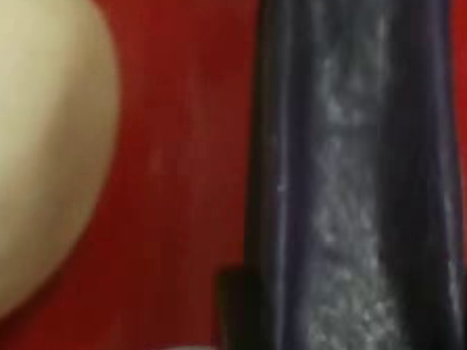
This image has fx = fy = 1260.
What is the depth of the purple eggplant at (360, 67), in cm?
17.5
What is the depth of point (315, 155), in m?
0.17
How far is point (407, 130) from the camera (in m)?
0.17
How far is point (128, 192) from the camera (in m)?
0.28
